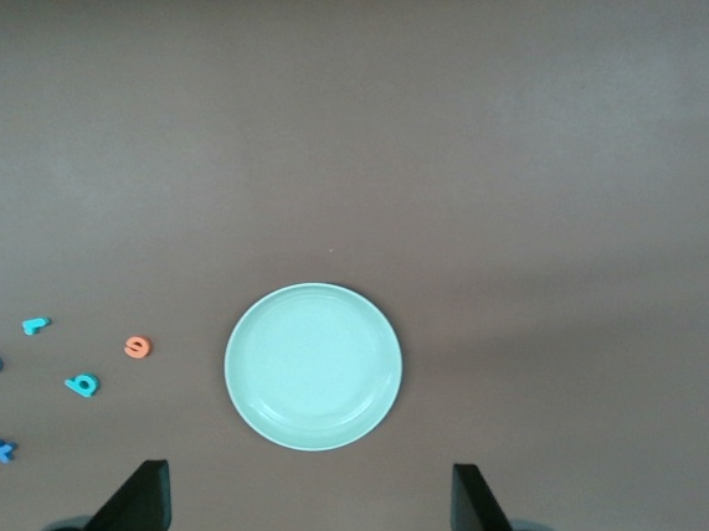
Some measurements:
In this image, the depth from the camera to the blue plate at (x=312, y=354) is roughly 56 centimetres.
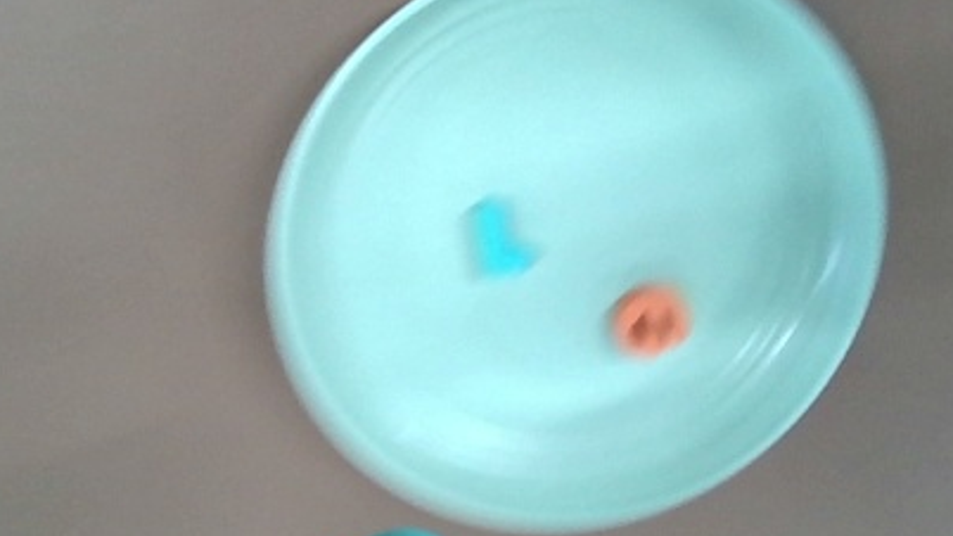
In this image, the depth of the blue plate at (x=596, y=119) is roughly 30 centimetres.
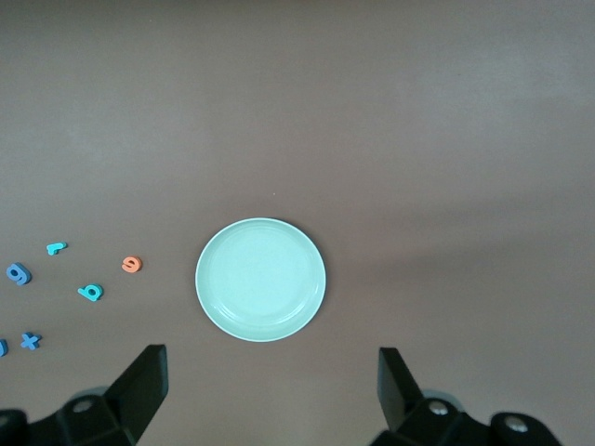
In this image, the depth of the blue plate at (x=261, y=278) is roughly 57 centimetres.
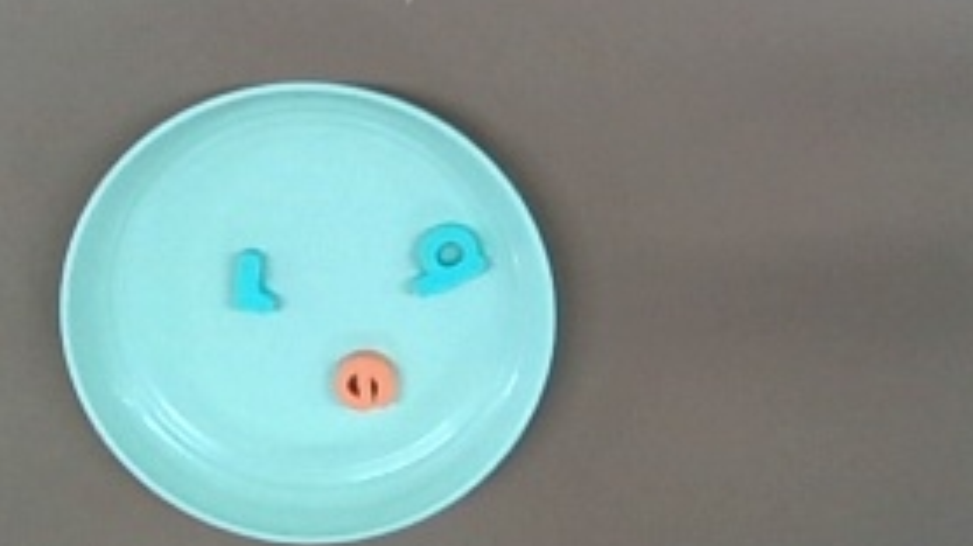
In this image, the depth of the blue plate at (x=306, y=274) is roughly 56 centimetres.
